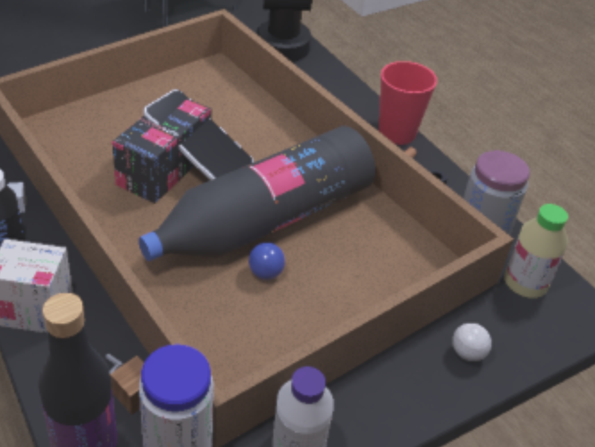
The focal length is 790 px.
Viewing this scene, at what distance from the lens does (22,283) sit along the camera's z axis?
2.652 feet

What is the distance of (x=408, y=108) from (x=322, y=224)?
0.21 metres

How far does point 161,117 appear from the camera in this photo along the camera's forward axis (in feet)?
3.35

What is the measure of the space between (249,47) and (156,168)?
0.32 metres

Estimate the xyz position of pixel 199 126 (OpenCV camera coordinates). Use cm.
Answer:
(-13.0, -12.9, 103.8)

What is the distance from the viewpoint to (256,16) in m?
1.38

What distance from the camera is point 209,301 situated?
3.000 feet

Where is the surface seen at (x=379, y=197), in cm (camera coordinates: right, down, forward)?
(10.8, -3.5, 106.4)

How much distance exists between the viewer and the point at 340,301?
3.061ft

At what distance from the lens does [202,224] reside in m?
0.90

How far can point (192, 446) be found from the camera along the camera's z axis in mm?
702

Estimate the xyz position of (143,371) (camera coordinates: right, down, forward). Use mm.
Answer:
(-129, 123, 670)

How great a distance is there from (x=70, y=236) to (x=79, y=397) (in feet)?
1.17

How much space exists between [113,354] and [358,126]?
1.442ft

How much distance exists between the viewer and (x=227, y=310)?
90.8cm

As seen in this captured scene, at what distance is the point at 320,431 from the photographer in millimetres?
747
